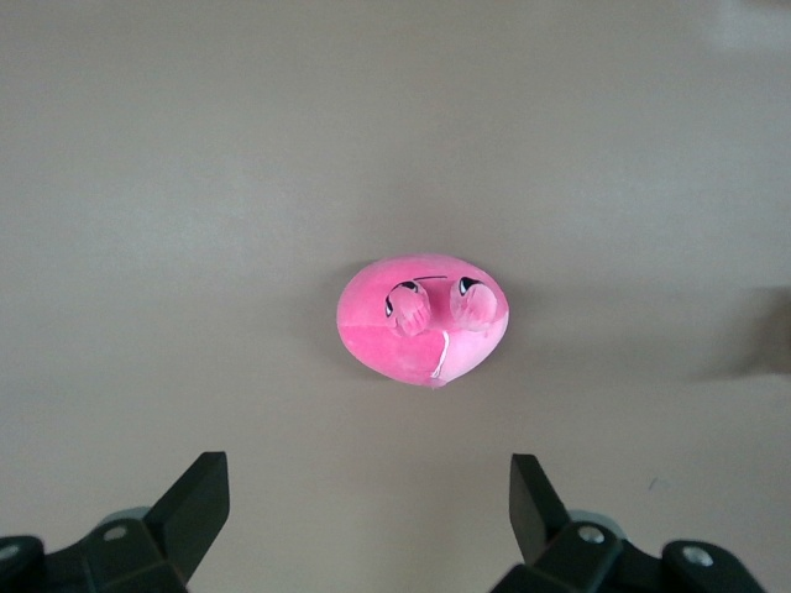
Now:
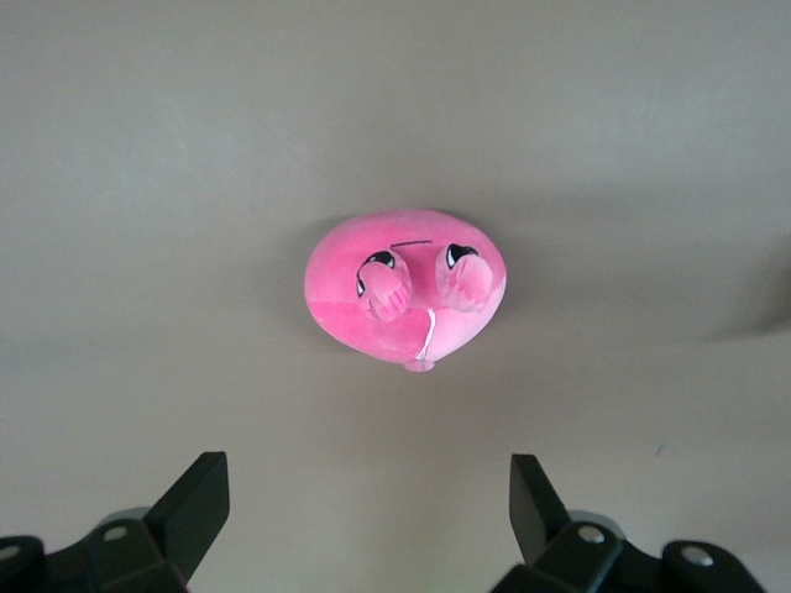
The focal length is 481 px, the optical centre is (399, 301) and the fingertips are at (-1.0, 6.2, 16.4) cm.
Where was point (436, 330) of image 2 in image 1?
[450, 350]
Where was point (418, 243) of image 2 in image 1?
[435, 278]
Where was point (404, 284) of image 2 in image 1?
[425, 306]
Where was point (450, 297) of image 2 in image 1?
[462, 318]
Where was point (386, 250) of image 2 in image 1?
[410, 280]
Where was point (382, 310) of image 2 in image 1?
[407, 325]
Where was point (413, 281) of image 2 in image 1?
[431, 306]
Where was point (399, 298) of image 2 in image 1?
[421, 316]
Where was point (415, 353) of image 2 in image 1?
[431, 372]
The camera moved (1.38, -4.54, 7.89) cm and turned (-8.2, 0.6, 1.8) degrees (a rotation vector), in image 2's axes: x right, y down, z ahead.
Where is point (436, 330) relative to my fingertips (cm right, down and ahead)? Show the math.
In image 1: (450, 350)
Lens distortion: small
Corrected for the turn = (450, 350) rotated by (8.2, -0.6, -1.8) degrees = (445, 279)
Disparity in y = 279 - 330 = -51 px
Pixels from centre = 279 - 301 = -22 px
Depth = (focal length * move down - pixels from centre * move ahead) / disparity = (481 * (-4.54) - (-22) * 7.89) / (-51) = (-2183.74 - (-173.58)) / (-51) = -2010.16 / (-51) = 39.4 cm
Right of the camera = (x - centre x) * depth / focal length = (436 - 399) * 39.4 / 481 = 3.0 cm
Down from the camera = (y - centre y) * depth / focal length = (330 - 301) * 39.4 / 481 = 2.4 cm
Offset = (right, down, depth) - fingertips = (3.0, 2.4, 39.4) - (-1.0, 6.2, 16.4) = (4.0, -3.8, 23.0) cm
If I closed now, would that point be between the fingertips? no
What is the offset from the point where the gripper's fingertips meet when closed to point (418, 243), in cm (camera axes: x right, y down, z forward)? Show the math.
In image 1: (435, 278)
Lens distortion: small
Corrected for the turn = (435, 278) rotated by (8.2, -0.6, -1.8) degrees = (429, 207)
Disparity in y = 207 - 243 = -36 px
Pixels from centre = 207 - 301 = -94 px
Depth = (focal length * move down - pixels from centre * move ahead) / disparity = (481 * (-4.54) - (-94) * 7.89) / (-36) = (-2183.74 - (-741.66)) / (-36) = -1442.08 / (-36) = 40.1 cm
Right of the camera = (x - centre x) * depth / focal length = (418 - 399) * 40.1 / 481 = 1.6 cm
Down from the camera = (y - centre y) * depth / focal length = (243 - 301) * 40.1 / 481 = -4.8 cm
Offset = (right, down, depth) - fingertips = (1.6, -4.8, 40.1) - (-1.0, 6.2, 16.4) = (2.6, -11.0, 23.7) cm
If I closed now, would that point be between the fingertips? no
